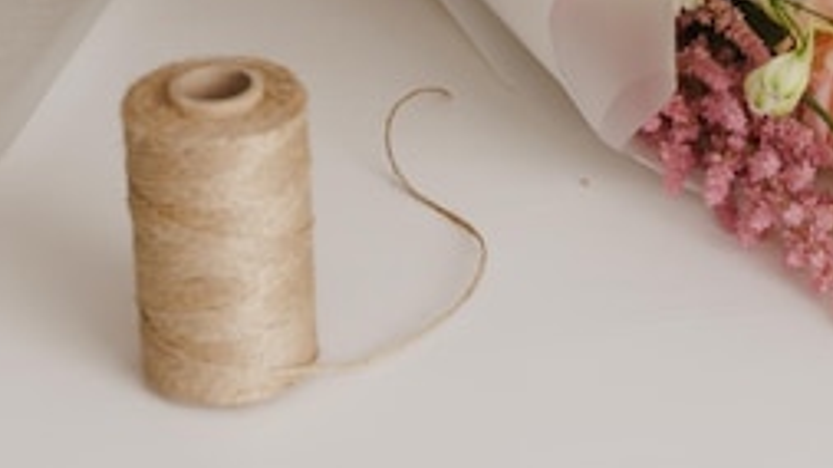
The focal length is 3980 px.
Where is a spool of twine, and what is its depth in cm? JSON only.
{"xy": [238, 232], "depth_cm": 140.7}
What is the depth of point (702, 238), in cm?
153.8
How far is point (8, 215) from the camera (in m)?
1.555
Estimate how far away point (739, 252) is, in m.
1.530
